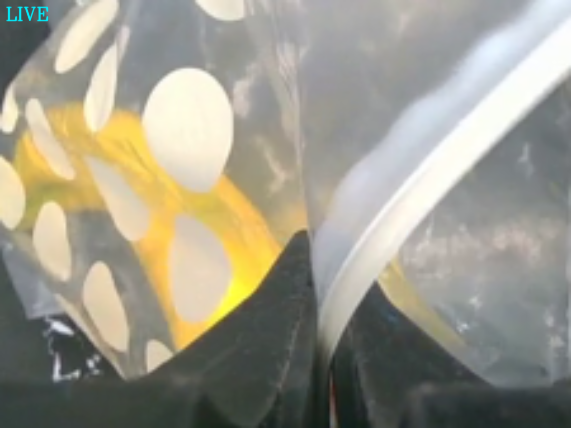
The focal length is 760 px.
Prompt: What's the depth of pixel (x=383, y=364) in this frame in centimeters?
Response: About 8.4 cm.

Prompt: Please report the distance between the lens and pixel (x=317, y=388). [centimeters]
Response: About 9.5 cm.

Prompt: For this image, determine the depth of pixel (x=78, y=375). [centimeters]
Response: About 41.7 cm.

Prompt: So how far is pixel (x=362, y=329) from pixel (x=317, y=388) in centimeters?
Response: About 0.9 cm.

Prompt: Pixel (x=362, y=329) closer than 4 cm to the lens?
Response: No.

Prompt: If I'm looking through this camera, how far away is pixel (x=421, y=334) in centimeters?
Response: About 9.4 cm.

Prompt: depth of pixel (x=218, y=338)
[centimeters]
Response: About 9.4 cm.

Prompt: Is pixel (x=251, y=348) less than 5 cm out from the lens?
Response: No.

